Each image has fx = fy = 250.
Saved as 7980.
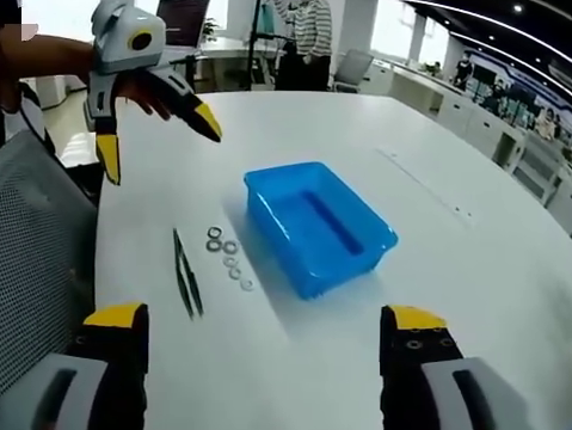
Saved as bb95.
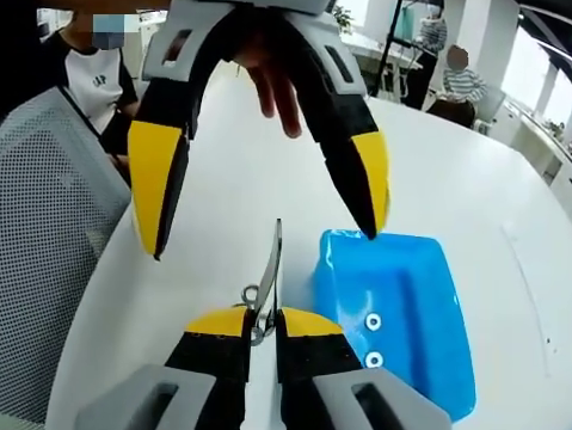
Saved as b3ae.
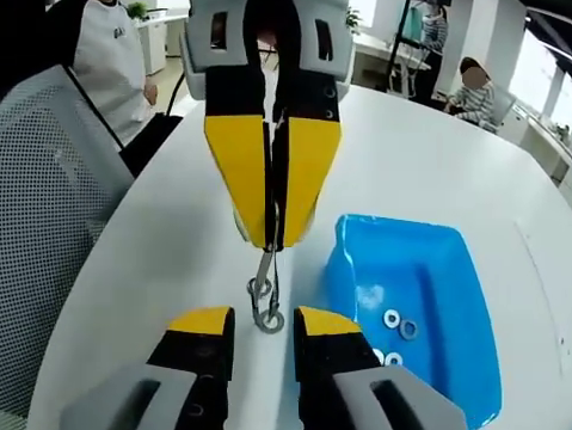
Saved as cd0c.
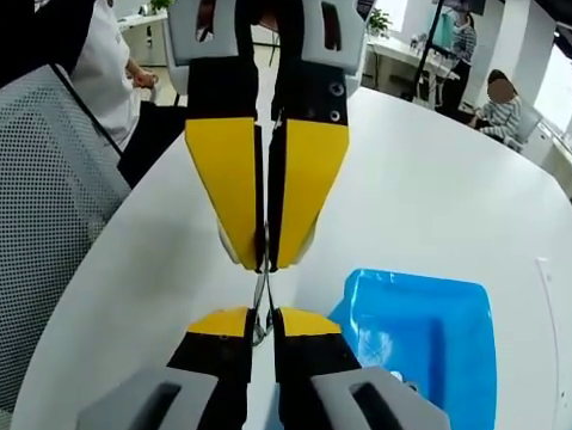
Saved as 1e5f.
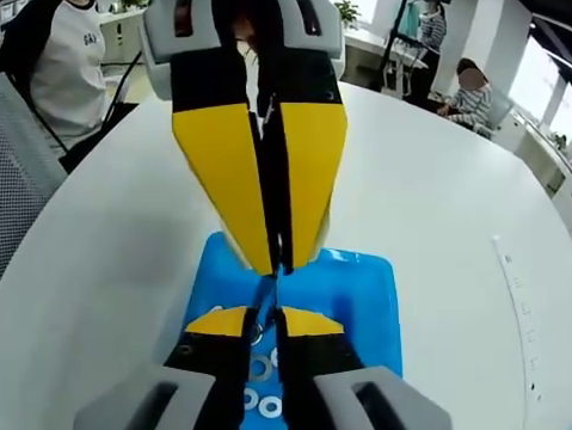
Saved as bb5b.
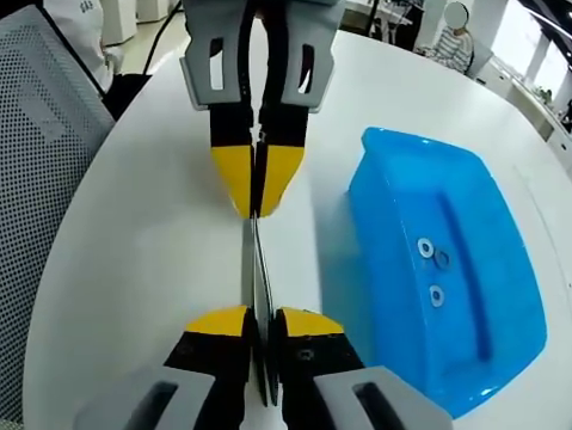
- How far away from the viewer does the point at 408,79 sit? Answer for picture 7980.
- Its depth is about 257.1 cm.
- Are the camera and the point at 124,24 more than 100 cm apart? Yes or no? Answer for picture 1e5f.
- Yes.
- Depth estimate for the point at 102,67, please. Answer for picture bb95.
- It's about 49.9 cm away.
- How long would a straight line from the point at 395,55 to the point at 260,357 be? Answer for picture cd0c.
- Looks like 206.8 cm.
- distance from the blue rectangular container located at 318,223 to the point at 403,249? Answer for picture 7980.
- My estimate is 12.8 cm.
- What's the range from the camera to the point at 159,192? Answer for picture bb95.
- Roughly 8.1 cm from the viewpoint.
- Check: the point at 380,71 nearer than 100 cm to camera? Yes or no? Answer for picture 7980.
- No.
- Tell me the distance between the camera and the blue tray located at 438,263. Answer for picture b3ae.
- Estimated at 20.1 cm.
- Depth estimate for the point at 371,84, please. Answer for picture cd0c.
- 259.8 cm.
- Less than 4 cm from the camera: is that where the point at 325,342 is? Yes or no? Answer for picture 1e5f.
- No.
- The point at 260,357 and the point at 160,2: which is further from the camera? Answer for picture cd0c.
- The point at 160,2 is further away.
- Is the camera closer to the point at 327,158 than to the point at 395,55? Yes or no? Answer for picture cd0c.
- Yes.
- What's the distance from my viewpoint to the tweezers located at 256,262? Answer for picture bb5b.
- The camera is 14.3 cm from the tweezers located at 256,262.
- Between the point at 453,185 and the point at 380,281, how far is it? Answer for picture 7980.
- roughly 38.2 cm
